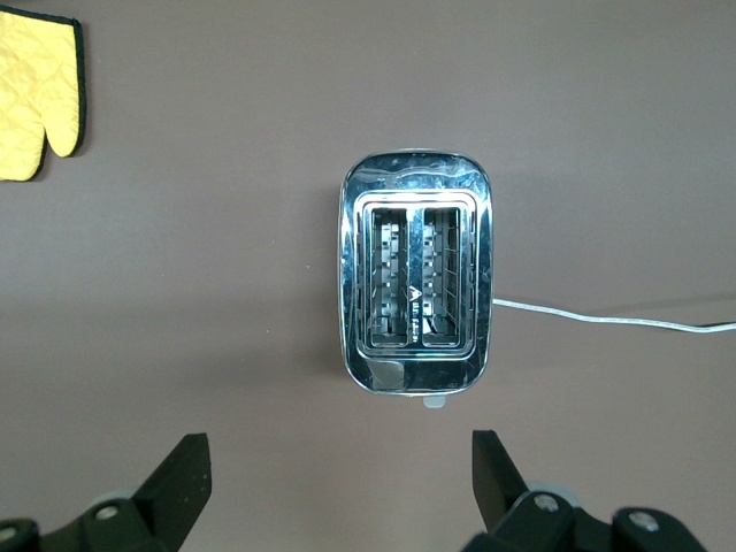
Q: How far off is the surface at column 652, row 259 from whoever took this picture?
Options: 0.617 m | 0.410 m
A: 0.617 m
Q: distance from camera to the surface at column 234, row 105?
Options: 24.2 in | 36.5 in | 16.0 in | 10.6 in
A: 24.2 in
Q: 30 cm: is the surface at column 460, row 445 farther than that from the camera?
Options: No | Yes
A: Yes
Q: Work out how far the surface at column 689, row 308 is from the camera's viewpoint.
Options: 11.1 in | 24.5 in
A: 24.5 in
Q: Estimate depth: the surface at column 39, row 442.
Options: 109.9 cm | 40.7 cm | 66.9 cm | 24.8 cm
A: 66.9 cm
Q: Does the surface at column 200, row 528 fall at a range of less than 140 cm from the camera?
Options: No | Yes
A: Yes
